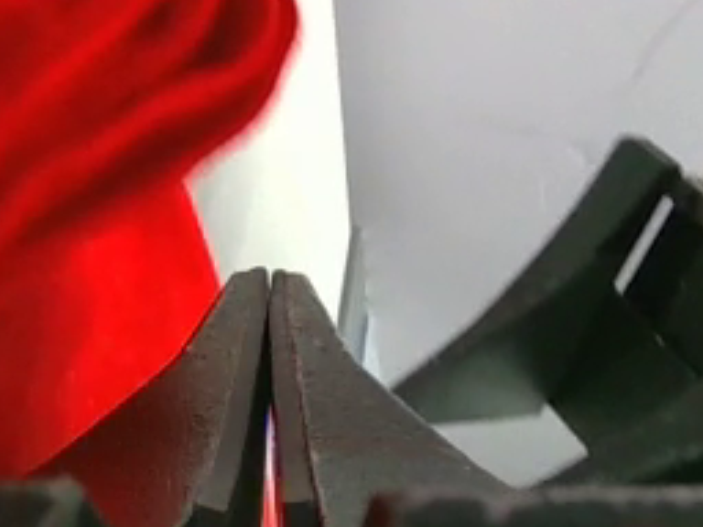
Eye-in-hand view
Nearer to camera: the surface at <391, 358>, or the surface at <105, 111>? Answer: The surface at <105, 111>.
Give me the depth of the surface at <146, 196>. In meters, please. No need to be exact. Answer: ~0.12 m.
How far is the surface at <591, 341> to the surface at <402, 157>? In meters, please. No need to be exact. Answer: ~0.43 m.
